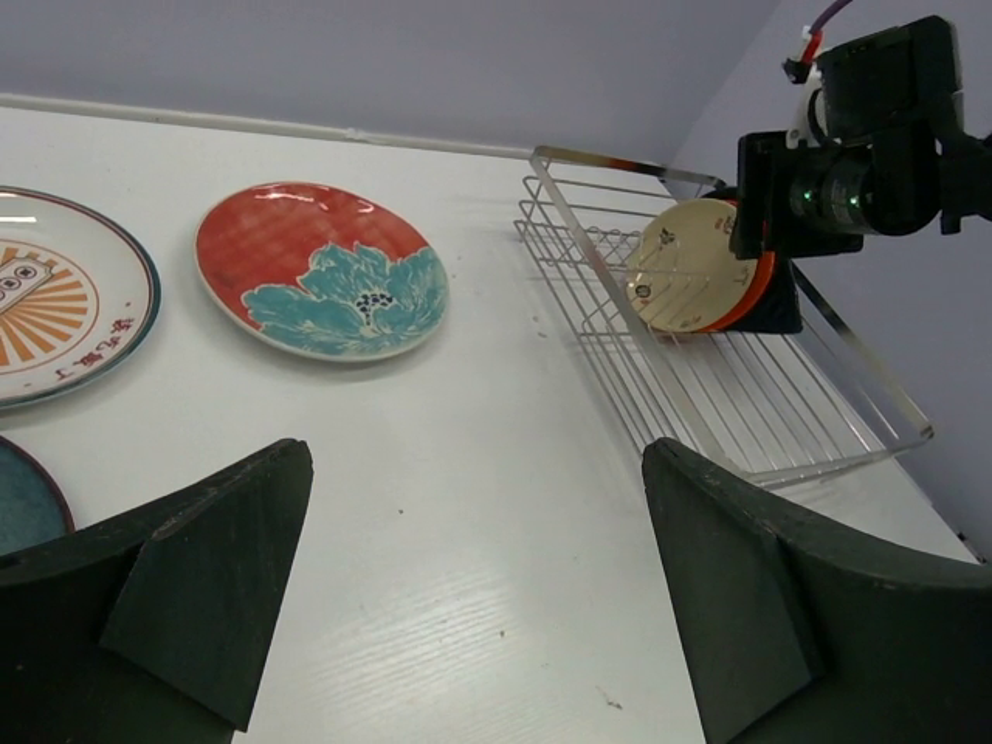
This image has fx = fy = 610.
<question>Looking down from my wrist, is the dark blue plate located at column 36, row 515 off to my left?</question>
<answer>yes</answer>
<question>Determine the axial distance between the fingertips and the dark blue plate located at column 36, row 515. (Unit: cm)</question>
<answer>Looks like 6.7 cm.</answer>
